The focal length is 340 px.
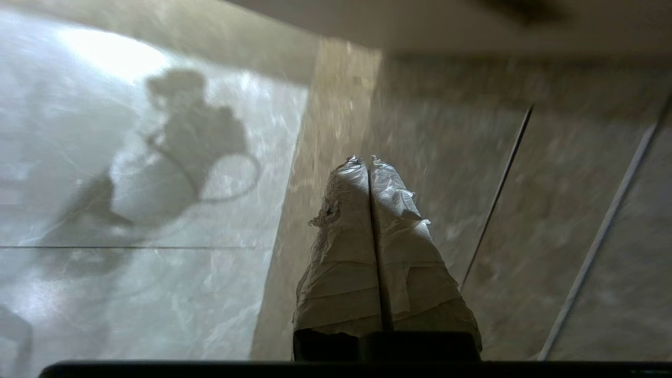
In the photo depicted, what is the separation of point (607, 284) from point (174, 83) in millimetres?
546

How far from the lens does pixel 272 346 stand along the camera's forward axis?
0.716 metres

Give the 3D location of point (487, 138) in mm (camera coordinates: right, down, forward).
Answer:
(143, -50, 325)

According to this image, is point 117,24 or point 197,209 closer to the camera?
point 117,24

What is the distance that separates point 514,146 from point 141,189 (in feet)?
1.667

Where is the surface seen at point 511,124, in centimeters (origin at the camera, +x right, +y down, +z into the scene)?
(15.6, -6.0, 30.5)

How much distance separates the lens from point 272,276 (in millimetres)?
729

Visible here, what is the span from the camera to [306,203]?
0.638 m

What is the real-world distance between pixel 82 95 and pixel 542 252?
1.834 feet

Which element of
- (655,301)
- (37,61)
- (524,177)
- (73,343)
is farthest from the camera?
(73,343)

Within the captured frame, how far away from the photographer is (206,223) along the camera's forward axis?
0.594 metres

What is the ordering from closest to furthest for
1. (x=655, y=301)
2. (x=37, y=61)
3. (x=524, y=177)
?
1. (x=655, y=301)
2. (x=524, y=177)
3. (x=37, y=61)

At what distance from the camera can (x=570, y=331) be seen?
9.81 inches

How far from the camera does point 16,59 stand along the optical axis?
40.4 cm

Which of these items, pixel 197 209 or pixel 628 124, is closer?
pixel 628 124

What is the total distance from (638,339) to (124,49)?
604 millimetres

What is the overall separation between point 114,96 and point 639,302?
0.593 m

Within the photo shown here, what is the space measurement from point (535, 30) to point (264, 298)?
2.289 ft

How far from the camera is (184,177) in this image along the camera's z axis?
0.549 meters

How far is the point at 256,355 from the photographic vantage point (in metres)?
0.785

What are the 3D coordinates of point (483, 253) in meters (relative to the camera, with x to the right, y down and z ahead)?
(0.136, 0.058, 0.317)

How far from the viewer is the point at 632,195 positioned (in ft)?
0.742

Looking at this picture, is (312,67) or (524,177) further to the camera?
(312,67)
